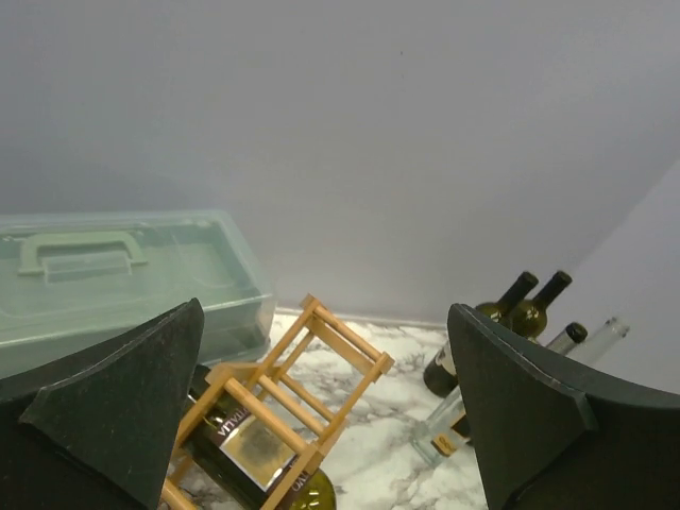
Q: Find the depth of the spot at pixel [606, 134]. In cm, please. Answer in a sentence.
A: The spot at pixel [606, 134] sits 72.3 cm from the camera.
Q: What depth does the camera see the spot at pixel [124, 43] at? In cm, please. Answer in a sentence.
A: The photo places the spot at pixel [124, 43] at a depth of 46.7 cm.
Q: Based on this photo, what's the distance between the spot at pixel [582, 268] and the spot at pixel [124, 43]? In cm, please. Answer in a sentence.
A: The spot at pixel [124, 43] lies at a distance from the spot at pixel [582, 268] of about 97.1 cm.
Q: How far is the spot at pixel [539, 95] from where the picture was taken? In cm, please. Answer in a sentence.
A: The depth of the spot at pixel [539, 95] is 64.0 cm.
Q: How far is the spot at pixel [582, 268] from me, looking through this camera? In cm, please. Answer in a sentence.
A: The z-distance from the camera to the spot at pixel [582, 268] is 95.1 cm.
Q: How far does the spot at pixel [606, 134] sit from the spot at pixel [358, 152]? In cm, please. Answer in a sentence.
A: The estimated distance from the spot at pixel [606, 134] to the spot at pixel [358, 152] is 45.0 cm.
